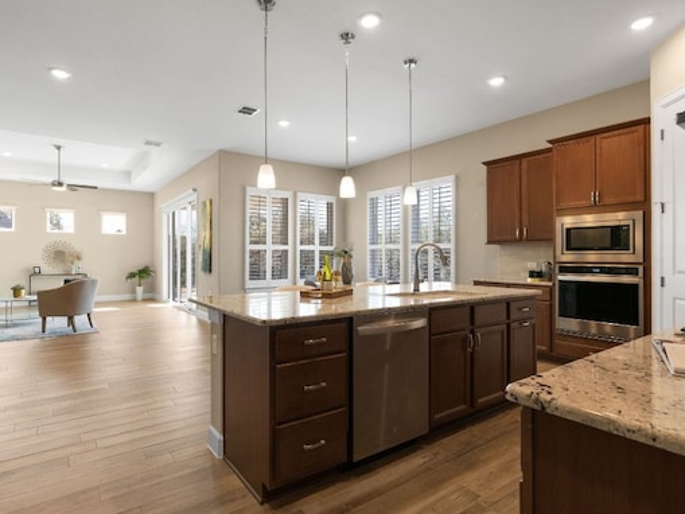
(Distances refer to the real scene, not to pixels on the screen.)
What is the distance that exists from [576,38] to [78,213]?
1094 centimetres

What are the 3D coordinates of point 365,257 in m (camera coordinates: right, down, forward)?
(0.41, 0.01, 7.47)

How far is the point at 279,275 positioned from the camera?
7130 mm

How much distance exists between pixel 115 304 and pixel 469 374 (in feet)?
31.0

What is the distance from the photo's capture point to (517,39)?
327 cm

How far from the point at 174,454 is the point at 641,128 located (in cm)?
458

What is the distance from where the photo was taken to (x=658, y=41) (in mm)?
3344

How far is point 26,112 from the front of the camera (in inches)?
182

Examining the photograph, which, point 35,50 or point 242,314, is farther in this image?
point 35,50

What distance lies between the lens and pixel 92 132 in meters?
5.47

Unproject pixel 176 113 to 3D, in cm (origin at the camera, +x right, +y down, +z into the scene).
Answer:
(-204, -177, 480)

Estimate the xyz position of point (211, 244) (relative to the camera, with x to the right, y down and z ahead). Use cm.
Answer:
(-220, -22, 660)

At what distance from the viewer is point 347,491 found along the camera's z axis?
2.00 metres

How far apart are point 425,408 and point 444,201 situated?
4096 mm

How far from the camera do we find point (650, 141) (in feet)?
11.9

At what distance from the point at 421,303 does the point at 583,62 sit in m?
2.91

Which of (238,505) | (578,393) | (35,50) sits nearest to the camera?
(578,393)

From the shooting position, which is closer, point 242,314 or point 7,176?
point 242,314

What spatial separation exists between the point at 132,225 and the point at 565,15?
35.3 ft

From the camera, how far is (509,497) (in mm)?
1991

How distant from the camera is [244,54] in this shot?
3409mm

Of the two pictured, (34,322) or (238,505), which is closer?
(238,505)

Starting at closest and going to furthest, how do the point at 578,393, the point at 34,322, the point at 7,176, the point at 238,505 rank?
1. the point at 578,393
2. the point at 238,505
3. the point at 34,322
4. the point at 7,176
